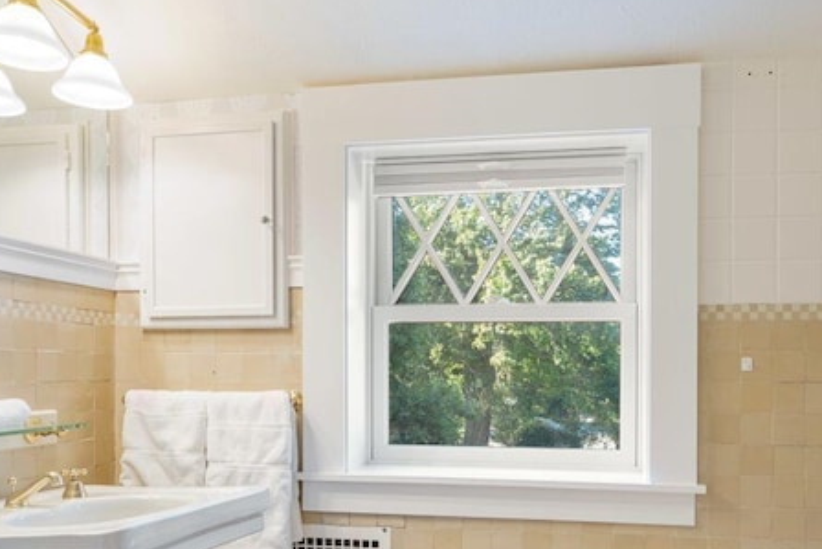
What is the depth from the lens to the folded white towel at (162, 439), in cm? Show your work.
Edge pixels: (162, 390), (162, 488)
Physical size across the line of sight ≈ 28.3 cm
Apparent size = 488 - 390 = 98 px
Focal length ≈ 790 px
Distance = focal length * physical size / apparent size = 790 * 28.3 / 98 = 228.1 cm
